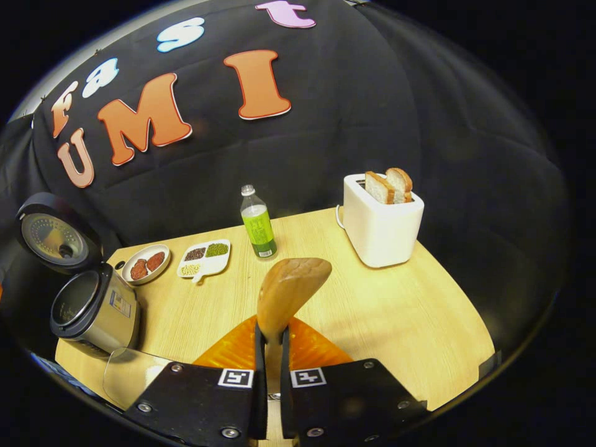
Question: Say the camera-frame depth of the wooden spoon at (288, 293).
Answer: Looks like 94 mm.

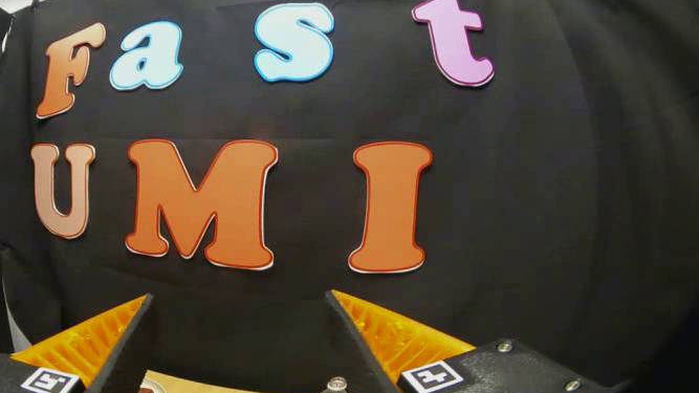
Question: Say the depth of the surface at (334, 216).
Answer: Looks like 692 mm.

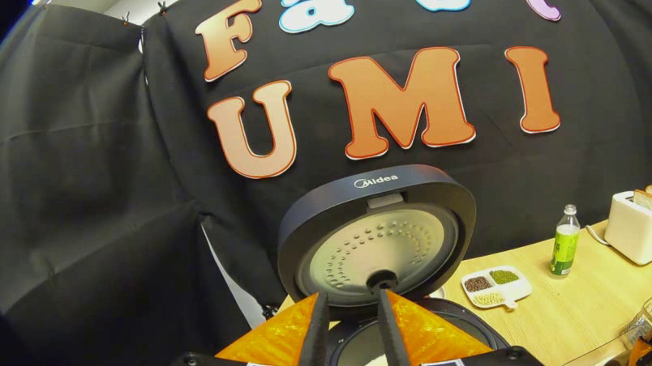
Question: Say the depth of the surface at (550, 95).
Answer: Looks like 500 mm.

